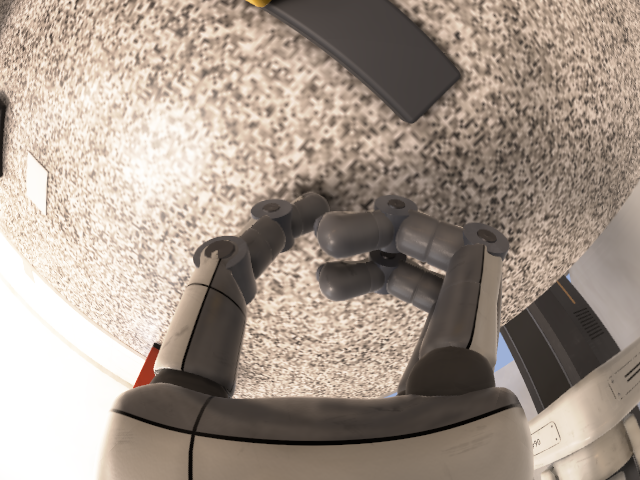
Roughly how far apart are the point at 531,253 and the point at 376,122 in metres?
0.15

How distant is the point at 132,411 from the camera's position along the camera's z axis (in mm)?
27

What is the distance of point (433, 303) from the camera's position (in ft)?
0.29

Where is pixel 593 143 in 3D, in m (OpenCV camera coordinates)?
(0.196, -0.069, 0.098)

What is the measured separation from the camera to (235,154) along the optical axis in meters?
0.12

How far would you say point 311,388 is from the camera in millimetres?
246

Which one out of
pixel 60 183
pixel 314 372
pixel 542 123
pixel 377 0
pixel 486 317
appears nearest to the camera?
pixel 486 317

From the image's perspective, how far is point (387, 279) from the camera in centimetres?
10.0

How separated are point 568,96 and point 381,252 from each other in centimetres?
16.1

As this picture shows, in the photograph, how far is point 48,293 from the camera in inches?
61.22

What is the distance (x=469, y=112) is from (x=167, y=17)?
161 millimetres

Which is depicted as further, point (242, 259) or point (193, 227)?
point (193, 227)

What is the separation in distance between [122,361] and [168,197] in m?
3.18

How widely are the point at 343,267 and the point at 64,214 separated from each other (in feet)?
0.74

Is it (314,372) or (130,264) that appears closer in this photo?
(130,264)

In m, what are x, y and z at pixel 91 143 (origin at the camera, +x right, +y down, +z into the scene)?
(-0.146, -0.062, 0.109)

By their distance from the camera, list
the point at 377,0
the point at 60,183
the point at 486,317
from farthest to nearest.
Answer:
1. the point at 60,183
2. the point at 377,0
3. the point at 486,317

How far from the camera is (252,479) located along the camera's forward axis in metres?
0.02

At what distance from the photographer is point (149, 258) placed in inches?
6.13

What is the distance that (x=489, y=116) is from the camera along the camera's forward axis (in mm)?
103

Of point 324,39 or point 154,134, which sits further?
point 154,134

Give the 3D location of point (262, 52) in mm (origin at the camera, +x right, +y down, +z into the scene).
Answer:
(-26, -85, 92)

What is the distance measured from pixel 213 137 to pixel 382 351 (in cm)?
20.5
